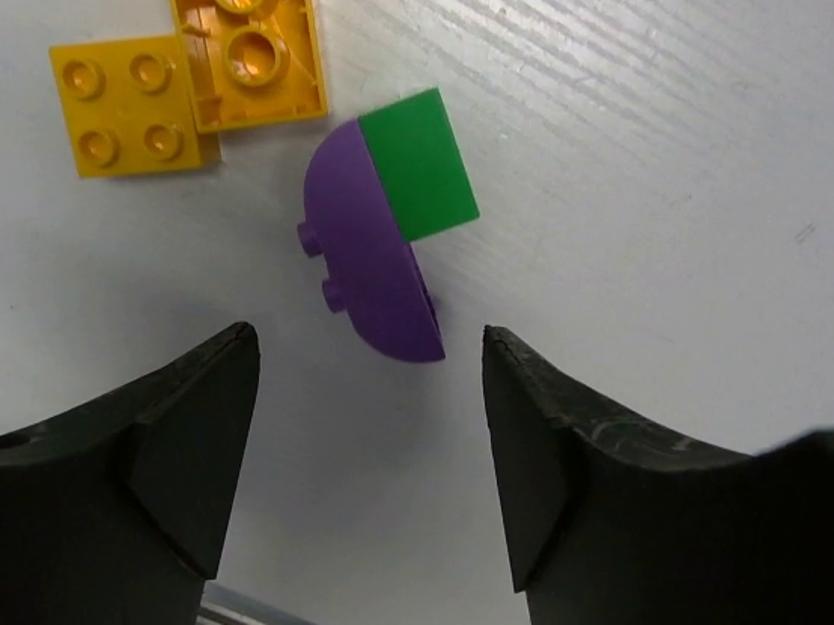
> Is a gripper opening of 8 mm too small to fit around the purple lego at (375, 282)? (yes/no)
yes
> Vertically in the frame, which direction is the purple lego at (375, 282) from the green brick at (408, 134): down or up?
down
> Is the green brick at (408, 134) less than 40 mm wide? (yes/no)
yes
